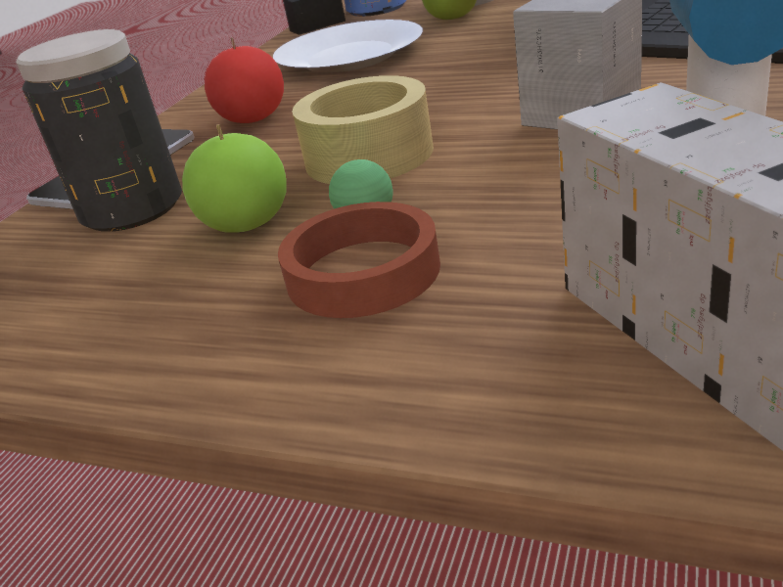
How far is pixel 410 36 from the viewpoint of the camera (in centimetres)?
85.6

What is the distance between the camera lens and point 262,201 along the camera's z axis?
0.514 m

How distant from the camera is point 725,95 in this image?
41.5 centimetres

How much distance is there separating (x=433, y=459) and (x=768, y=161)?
7.02 inches

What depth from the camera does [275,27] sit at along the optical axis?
4.345 metres

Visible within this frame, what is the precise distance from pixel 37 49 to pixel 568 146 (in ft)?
1.277

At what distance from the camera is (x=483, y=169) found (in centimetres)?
56.7

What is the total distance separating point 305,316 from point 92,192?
0.220 metres

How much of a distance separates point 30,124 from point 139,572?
9.318 feet

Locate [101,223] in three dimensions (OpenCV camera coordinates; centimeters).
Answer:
(-21.4, -5.2, 57.1)

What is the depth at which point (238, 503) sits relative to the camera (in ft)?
4.411

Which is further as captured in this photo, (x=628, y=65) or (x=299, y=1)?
(x=299, y=1)

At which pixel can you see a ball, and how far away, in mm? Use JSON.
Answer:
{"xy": [359, 184], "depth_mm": 496}

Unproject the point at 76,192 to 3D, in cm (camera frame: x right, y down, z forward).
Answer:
(-22.8, -7.3, 56.1)

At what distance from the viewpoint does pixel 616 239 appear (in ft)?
1.177

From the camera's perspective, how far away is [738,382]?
1.028 ft

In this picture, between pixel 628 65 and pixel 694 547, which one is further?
pixel 628 65

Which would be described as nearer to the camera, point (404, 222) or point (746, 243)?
point (746, 243)
